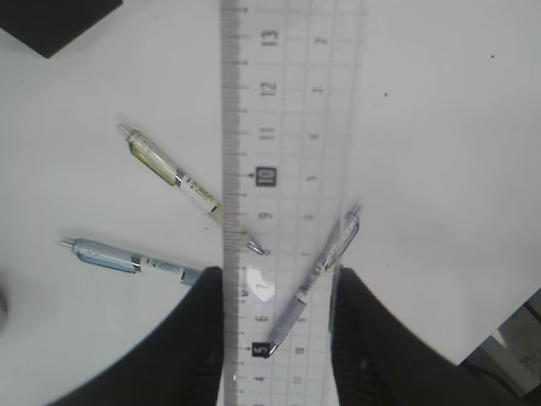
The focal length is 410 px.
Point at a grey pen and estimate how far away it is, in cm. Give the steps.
Location: (95, 253)
Edges: (126, 272), (131, 252)
Size in the image = √((131 - 126)² + (272 - 252)²) = 21 px
True size ≈ 1.5 cm
Distance = focal length · true size / size in the image = 410 · 1.5 / 21 = 29.3 cm
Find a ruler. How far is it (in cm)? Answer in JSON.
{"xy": [290, 63], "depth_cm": 9.5}
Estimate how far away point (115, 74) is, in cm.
31.6
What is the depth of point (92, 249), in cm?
31.9
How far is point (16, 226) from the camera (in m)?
0.31
